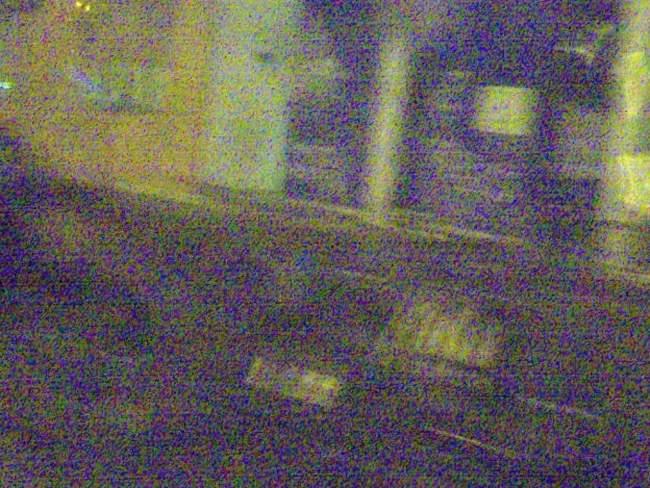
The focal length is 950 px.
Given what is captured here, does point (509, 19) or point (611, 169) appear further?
point (611, 169)

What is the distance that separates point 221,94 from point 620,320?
12257 millimetres

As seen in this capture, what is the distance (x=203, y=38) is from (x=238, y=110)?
1.28 metres

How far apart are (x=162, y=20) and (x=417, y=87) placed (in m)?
4.94

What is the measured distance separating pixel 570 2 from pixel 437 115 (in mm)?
2443

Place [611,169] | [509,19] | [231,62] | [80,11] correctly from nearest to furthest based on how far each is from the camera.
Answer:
[509,19] < [611,169] < [231,62] < [80,11]

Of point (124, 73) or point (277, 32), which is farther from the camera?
point (124, 73)

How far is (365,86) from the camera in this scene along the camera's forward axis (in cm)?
1462

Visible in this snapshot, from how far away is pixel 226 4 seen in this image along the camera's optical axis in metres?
15.4

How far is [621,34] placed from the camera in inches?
524

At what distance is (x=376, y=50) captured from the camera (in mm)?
14461

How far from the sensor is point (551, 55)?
40.4 feet

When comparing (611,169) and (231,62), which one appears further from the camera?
(231,62)

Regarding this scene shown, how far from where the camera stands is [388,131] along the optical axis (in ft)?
44.3

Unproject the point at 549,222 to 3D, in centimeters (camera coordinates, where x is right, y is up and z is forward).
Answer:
(308, 28, 1277)

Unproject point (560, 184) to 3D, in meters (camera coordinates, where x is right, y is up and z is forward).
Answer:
(3.25, 0.79, 12.81)

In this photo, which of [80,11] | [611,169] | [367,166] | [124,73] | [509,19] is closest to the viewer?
[509,19]

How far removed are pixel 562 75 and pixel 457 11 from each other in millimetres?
1854

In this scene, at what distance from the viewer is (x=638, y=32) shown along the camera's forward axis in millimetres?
11182

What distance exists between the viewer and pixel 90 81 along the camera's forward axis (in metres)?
17.5

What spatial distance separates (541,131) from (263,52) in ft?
19.0

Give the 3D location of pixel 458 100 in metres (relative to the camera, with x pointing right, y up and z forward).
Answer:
(1.90, 1.96, 13.24)

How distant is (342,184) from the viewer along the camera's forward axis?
14989 millimetres
